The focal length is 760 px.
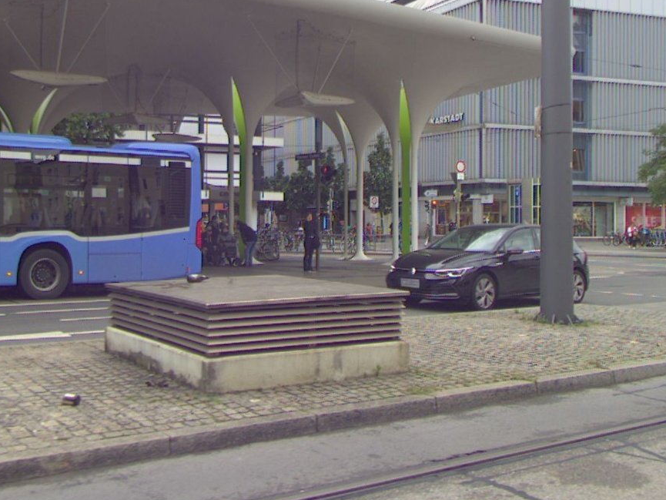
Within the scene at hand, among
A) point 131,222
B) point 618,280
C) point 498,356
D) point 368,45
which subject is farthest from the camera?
point 368,45

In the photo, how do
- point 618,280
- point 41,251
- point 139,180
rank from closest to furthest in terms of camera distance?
point 41,251 < point 139,180 < point 618,280

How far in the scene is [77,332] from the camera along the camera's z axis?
7.89m

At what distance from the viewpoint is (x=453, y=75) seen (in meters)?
25.3

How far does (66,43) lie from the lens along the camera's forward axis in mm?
21864

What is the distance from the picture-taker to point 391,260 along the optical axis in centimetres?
2480

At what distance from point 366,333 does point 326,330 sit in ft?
1.98

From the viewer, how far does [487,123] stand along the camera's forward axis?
59036mm

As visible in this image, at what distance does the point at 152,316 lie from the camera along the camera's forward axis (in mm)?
6299

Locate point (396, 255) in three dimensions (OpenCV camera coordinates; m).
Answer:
(2.11, 0.17, 27.07)

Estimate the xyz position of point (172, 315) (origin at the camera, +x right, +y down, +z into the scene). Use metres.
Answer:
(-1.33, 0.52, 6.17)

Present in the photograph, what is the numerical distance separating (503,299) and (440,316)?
143 inches

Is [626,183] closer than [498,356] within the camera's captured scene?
No

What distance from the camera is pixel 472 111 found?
59.4 metres

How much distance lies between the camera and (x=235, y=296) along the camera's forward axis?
5845mm

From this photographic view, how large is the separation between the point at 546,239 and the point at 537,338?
8.33 ft

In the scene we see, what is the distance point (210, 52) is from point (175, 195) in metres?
9.95

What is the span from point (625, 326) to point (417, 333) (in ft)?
9.42

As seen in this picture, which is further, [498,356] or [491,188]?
[491,188]

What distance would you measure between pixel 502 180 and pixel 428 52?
38.5 meters

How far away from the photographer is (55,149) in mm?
13722

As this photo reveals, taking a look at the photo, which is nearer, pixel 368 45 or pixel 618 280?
pixel 618 280

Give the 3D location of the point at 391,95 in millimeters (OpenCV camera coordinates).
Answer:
(1864, -4907, 25383)
